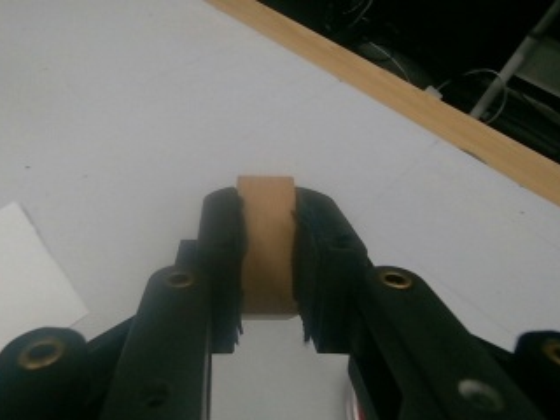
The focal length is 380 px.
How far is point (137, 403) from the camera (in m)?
0.05
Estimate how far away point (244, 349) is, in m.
0.22
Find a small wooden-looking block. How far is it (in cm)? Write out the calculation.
Location: (266, 238)
Edges: (266, 175), (268, 317)
Size in the image = √((268 - 266)² + (317 - 175)²) = 142 px
Real size ≈ 3.6 cm
Depth = focal length × real size / size in the image = 380 × 3.6 / 142 = 9.6 cm
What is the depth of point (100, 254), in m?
0.25
